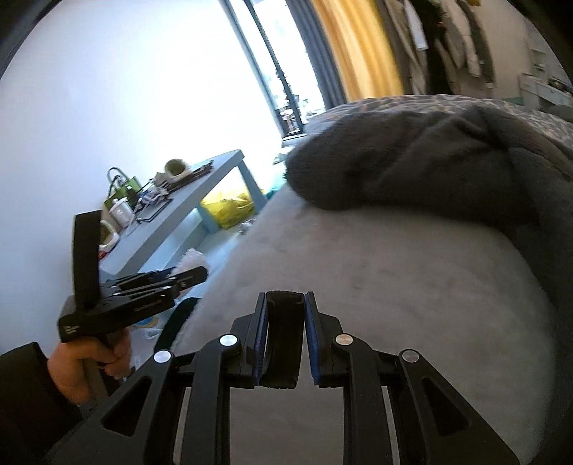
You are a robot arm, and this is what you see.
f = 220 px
Operator: How far from point <238, 128> is point <283, 142>? In cm, please. Round it.
Robot: about 69 cm
Operator: depth of point <235, 363>
In cm, please. Round it.
Robot: about 7 cm
Operator: I want to know how far point <340, 390> is from the camera. In cm, please. Round it.
Robot: about 15 cm
Operator: If you measured straight from point <390, 292> to point <340, 390> with a ruler, what would you get? In cm, please. Round it.
Robot: about 12 cm
Operator: Compute the depth of point <390, 94> in camera coordinates. In cm, please. Round it.
Robot: about 132 cm
Operator: Pick the farther one: point <201, 186> or point <283, 142>.
Robot: point <283, 142>
Operator: From the camera, how far is point <390, 292>? In cm, please. Round it.
Robot: about 21 cm
Operator: Tell me the distance between point <201, 186> and point <235, 363>. In cm, please. Round it.
Robot: about 73 cm
